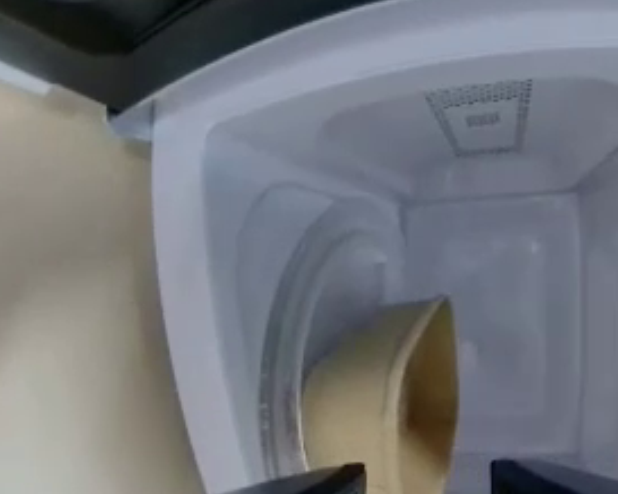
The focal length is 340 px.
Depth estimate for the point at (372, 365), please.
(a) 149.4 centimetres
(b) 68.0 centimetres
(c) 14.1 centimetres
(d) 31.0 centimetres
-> c
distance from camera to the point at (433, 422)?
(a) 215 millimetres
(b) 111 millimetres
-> a
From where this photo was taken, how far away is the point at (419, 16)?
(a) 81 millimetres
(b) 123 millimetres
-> a
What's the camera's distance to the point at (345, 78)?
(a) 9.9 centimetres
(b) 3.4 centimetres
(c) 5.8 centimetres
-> a
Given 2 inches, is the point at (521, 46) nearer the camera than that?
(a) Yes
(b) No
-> b
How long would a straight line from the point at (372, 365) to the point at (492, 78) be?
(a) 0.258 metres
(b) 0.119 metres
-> b
